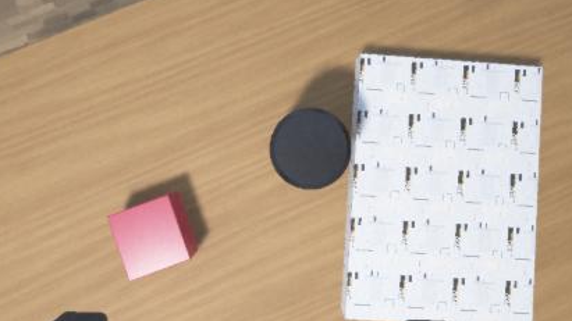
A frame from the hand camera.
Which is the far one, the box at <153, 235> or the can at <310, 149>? box
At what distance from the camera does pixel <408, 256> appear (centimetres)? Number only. 50.2
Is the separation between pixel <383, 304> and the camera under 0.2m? no
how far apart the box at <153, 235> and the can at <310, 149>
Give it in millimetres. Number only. 173
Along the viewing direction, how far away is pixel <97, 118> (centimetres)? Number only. 52.8
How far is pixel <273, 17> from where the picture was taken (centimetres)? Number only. 53.2
